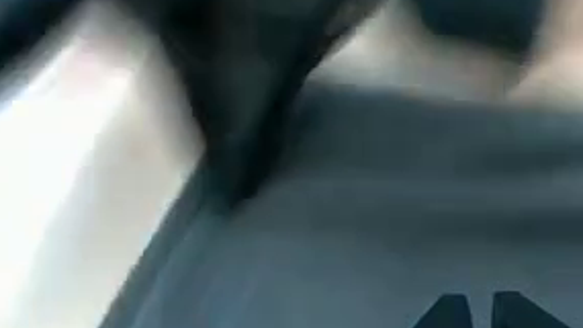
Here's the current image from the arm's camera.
### Tell me the distance from the camera to the point at (99, 306). Tell me briefly.
Close to 8.9 inches.

### Tell me the distance from the camera to the point at (117, 232). Tell me briefly.
Close to 9.8 inches.

### Tell me the distance from the camera to the point at (539, 271). Tell me briefly.
Close to 7.6 inches.

